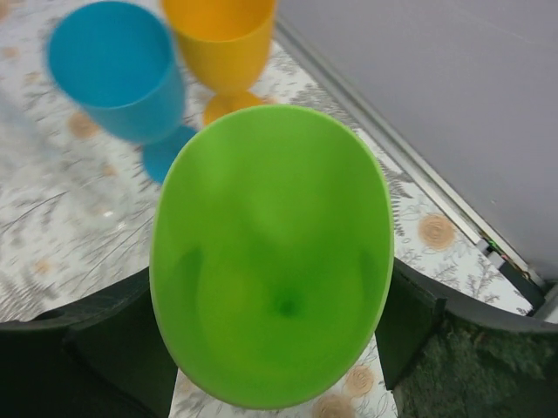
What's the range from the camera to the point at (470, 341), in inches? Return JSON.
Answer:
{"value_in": 2.6}
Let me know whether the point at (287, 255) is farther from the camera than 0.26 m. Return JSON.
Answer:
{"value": false}
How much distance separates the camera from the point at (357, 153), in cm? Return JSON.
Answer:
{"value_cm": 10.1}
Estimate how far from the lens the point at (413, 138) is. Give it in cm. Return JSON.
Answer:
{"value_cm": 41.7}
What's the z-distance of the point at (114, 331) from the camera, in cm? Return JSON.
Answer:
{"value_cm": 7.8}
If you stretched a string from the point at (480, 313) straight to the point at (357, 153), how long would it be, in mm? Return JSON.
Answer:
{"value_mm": 52}
